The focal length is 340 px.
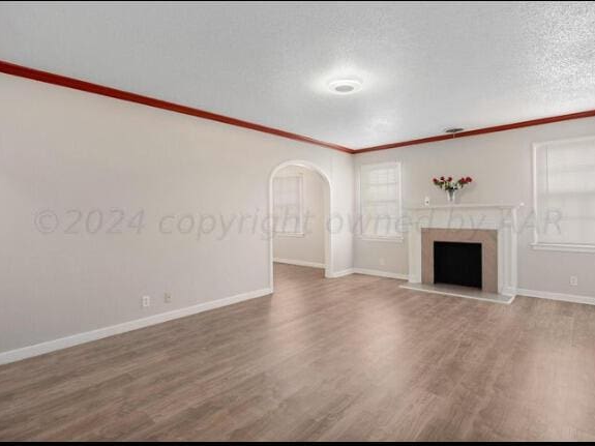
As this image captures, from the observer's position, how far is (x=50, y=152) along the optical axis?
3.27 meters

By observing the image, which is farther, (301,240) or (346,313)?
(301,240)

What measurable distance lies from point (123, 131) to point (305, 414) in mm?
3418

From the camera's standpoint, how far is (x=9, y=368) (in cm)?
289

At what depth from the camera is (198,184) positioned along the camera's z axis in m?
4.48

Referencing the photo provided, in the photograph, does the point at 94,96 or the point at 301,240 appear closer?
the point at 94,96

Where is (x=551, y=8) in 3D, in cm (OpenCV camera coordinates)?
(168, -142, 224)

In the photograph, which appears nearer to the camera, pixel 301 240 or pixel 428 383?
pixel 428 383

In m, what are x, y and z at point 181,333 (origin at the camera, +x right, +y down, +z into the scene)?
(-1.28, 1.22, 3.70)

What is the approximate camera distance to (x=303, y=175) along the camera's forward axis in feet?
27.7

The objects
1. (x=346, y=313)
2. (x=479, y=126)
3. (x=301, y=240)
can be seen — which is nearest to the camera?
(x=346, y=313)

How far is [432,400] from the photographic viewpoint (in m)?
2.34

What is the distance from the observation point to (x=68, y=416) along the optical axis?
220 centimetres

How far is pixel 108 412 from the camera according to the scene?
2234 mm

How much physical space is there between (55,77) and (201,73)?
142cm

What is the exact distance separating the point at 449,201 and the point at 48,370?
586 cm

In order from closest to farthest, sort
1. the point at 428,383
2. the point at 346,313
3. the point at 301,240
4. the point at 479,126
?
the point at 428,383 → the point at 346,313 → the point at 479,126 → the point at 301,240

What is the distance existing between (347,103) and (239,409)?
3472 mm

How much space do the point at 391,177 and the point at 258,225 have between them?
9.92ft

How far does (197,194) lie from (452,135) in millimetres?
4352

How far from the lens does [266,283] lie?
5451mm

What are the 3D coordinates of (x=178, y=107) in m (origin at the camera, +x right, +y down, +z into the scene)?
(-1.49, -1.45, 4.20)

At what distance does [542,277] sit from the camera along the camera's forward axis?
16.5 feet
